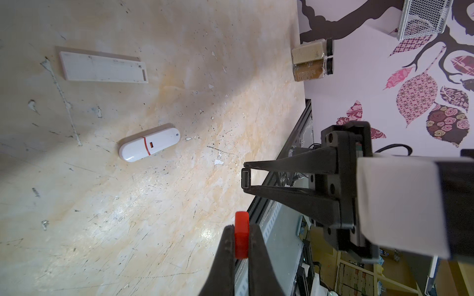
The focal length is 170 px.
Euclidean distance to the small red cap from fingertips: 0.9 cm.
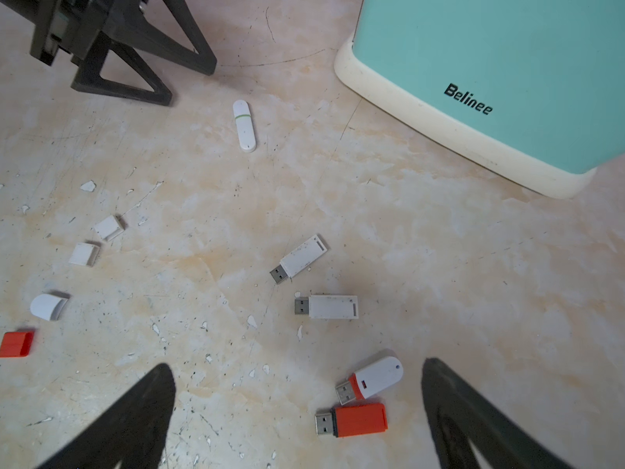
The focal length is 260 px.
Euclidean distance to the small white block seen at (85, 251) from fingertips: 22.7 cm.
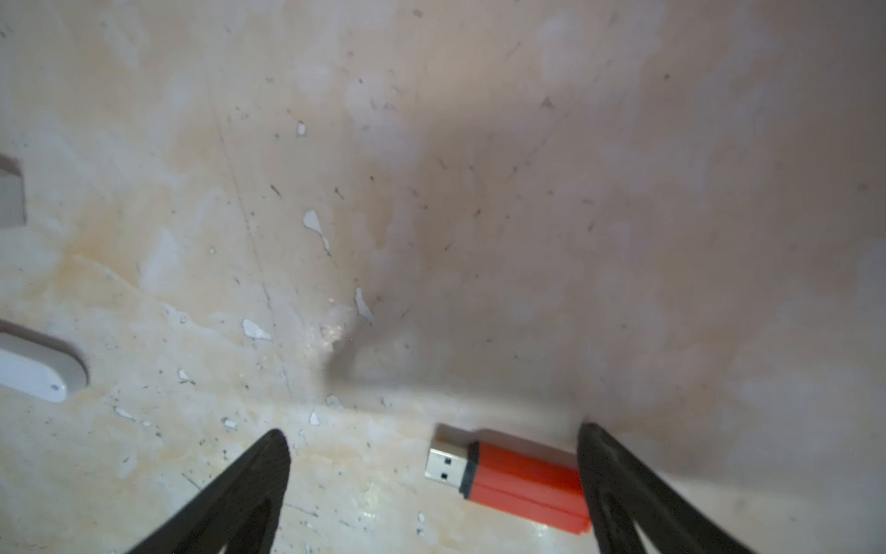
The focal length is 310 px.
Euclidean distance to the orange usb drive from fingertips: 2.9 cm.
